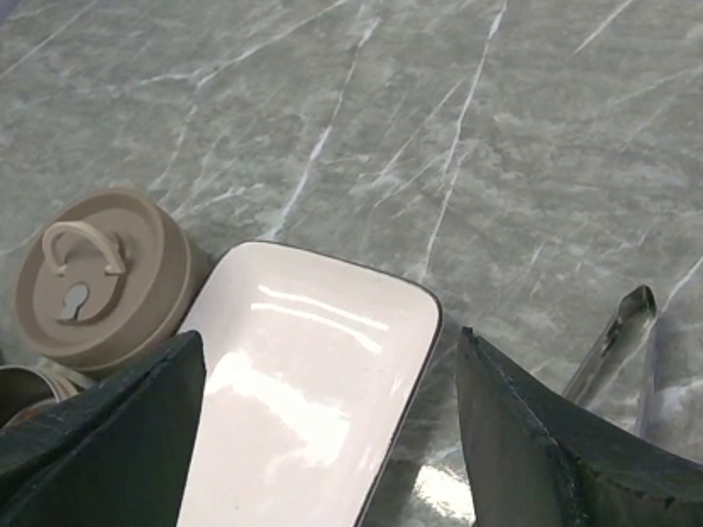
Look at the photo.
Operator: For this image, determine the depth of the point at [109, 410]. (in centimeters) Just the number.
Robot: 9.7
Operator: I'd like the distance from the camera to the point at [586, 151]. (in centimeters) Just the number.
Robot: 41.2
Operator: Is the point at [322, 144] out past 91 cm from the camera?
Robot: No.
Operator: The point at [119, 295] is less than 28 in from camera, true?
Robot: Yes.
